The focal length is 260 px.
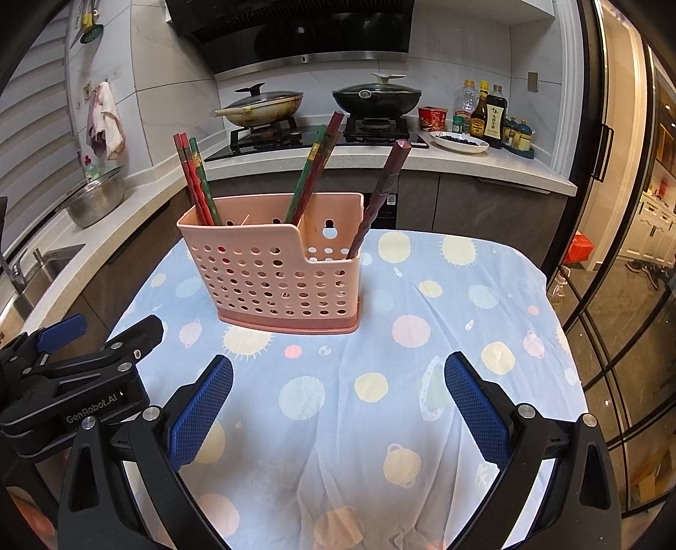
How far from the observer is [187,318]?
0.321m

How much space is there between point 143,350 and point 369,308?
26.2cm

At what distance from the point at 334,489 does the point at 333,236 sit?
253 millimetres

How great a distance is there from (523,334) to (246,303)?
13.79 inches

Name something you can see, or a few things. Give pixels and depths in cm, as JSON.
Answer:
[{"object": "pink holder", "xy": [275, 279], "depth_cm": 25.1}]

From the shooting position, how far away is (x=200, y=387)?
0.078 m

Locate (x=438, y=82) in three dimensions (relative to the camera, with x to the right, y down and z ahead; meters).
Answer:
(0.453, -0.923, 0.871)

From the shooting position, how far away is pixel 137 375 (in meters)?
0.079

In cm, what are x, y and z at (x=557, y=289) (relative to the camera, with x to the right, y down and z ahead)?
(105.3, 2.6, 94.7)

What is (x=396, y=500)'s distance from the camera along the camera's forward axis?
16.4cm

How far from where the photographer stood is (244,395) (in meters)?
0.244

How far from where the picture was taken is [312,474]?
0.186 m

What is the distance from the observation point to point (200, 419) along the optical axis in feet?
0.239

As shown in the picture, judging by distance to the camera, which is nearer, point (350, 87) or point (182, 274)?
point (182, 274)

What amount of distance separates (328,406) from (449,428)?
121 mm

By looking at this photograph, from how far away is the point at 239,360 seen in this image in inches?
10.82

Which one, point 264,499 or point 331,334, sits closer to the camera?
point 264,499

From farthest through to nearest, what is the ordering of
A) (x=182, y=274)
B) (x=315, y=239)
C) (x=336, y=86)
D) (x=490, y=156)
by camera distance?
(x=336, y=86)
(x=490, y=156)
(x=182, y=274)
(x=315, y=239)
